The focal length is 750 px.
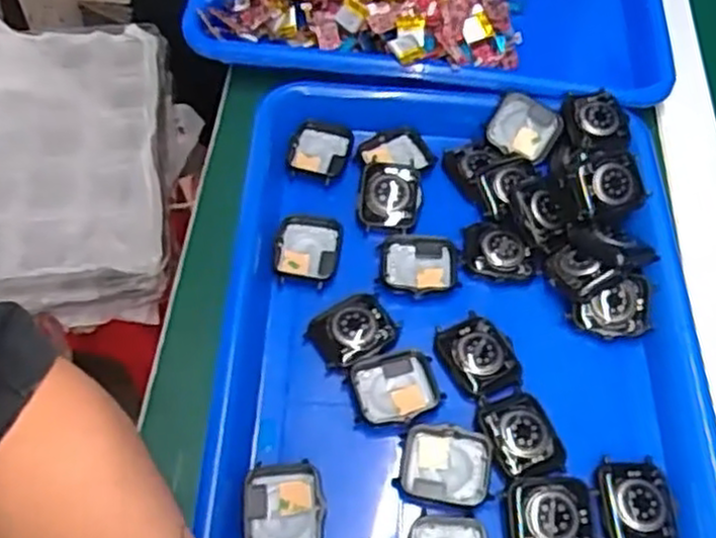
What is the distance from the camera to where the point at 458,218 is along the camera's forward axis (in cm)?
45.9

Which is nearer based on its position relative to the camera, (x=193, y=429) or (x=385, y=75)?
(x=193, y=429)

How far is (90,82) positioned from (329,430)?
1.931 feet

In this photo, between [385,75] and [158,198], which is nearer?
[385,75]

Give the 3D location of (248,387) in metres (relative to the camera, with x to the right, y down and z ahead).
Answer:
(-0.059, 0.063, 0.401)

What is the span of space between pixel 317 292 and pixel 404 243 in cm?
6.0

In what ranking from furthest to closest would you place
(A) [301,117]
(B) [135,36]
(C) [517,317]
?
(B) [135,36]
(A) [301,117]
(C) [517,317]

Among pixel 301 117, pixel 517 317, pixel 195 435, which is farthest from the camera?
pixel 301 117

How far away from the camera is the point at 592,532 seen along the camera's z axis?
0.355 metres

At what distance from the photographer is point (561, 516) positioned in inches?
13.97

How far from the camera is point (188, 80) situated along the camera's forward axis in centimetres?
93.1

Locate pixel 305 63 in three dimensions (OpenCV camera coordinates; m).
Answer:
(-0.035, -0.137, 0.500)

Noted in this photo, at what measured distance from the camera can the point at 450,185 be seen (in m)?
0.473

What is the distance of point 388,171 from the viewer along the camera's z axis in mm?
463

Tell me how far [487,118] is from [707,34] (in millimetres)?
389

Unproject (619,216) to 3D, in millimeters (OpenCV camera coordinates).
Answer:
(154, -31, 444)

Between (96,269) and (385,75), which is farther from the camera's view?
(96,269)

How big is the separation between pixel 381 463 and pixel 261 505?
63 mm

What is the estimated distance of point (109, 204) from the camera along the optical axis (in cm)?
73.8

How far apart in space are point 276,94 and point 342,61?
0.168ft

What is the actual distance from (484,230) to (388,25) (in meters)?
0.165

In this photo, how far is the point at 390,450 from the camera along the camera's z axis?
15.11 inches

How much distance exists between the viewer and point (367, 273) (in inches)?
17.29
